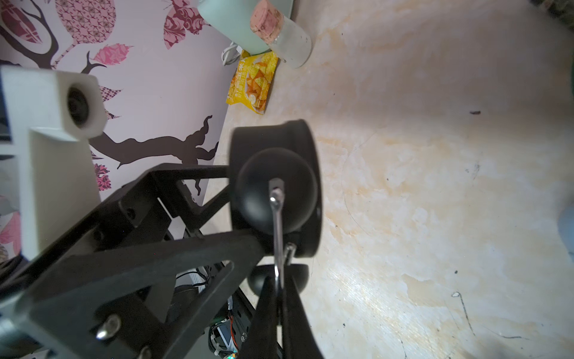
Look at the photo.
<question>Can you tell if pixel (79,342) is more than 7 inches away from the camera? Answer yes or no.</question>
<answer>No.</answer>
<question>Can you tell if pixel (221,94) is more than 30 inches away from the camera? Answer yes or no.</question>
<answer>No.</answer>
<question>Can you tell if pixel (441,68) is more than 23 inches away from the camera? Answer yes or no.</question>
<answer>No.</answer>
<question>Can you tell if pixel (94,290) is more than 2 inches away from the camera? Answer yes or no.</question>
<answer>Yes.</answer>
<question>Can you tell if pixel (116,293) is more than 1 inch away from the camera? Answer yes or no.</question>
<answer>Yes.</answer>
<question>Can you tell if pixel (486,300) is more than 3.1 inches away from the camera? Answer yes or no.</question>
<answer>Yes.</answer>
